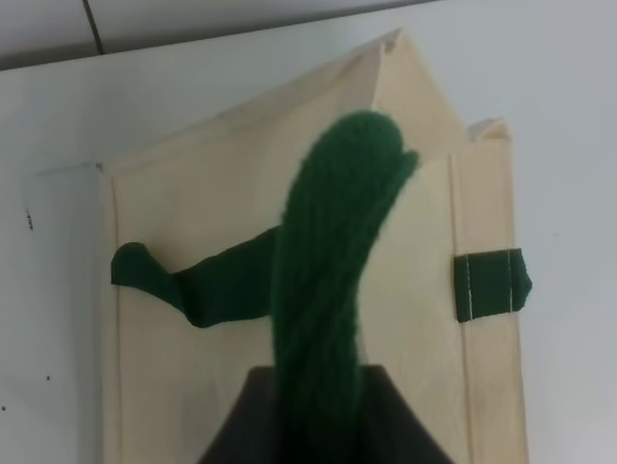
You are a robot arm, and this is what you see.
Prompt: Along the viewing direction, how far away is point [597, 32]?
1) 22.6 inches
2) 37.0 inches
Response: 1

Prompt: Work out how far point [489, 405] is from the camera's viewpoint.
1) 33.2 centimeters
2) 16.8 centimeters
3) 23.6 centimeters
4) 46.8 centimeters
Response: 4

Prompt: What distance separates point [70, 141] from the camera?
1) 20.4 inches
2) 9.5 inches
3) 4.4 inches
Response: 1

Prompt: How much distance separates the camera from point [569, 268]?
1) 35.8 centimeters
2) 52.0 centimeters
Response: 2

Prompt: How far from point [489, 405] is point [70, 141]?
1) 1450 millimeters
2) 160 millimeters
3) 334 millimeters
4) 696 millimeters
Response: 3

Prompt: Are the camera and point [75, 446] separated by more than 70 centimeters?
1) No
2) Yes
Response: 1

